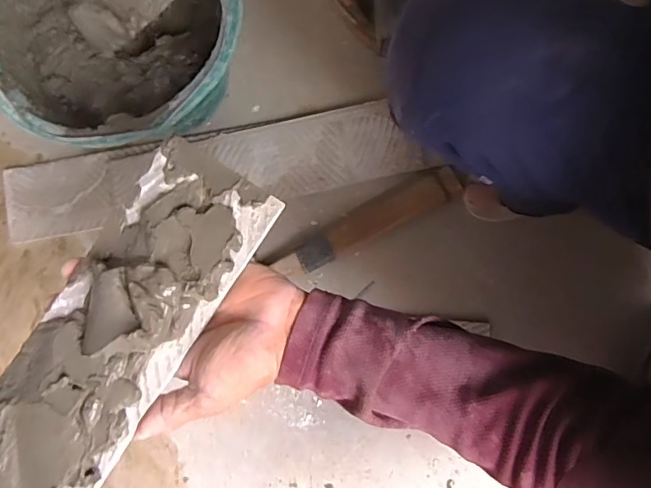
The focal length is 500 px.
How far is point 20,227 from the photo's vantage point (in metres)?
0.656

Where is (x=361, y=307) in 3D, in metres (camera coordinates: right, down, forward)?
(0.026, 0.043, 0.340)

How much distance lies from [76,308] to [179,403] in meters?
0.094

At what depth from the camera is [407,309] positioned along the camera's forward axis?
2.013 ft

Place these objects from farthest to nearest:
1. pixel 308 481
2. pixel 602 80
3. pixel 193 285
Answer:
pixel 308 481
pixel 193 285
pixel 602 80

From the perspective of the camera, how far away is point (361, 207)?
2.036ft

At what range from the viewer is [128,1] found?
0.511 meters

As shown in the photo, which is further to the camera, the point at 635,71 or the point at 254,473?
the point at 254,473

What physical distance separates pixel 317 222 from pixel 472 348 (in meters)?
0.339

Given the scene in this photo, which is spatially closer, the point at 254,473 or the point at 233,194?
the point at 233,194

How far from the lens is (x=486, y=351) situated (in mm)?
326

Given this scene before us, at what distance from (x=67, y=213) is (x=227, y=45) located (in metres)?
0.323

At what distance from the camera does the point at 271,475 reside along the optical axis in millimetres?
618

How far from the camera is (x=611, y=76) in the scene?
0.802 feet

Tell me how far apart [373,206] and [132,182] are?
0.301 meters

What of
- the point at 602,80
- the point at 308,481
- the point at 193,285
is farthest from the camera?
the point at 308,481

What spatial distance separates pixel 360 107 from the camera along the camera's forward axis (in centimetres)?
62.6

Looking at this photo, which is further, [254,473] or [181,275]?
[254,473]

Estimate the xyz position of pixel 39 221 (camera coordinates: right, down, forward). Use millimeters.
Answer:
(-355, -29, 654)

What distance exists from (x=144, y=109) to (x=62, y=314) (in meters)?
0.271

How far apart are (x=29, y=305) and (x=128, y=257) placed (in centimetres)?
41.0

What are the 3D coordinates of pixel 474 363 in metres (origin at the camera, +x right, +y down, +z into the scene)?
(0.098, 0.078, 0.320)

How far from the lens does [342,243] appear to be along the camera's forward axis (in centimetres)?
61.1
